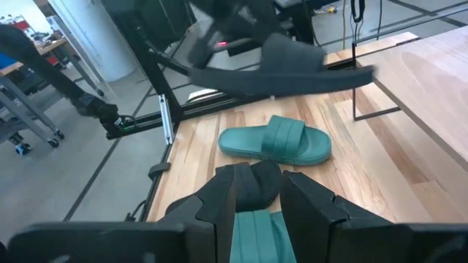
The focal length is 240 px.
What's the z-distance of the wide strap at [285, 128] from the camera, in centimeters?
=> 49.3
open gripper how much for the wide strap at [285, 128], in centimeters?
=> 7.1
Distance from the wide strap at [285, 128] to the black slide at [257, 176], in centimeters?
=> 11.8
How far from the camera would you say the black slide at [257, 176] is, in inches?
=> 17.9
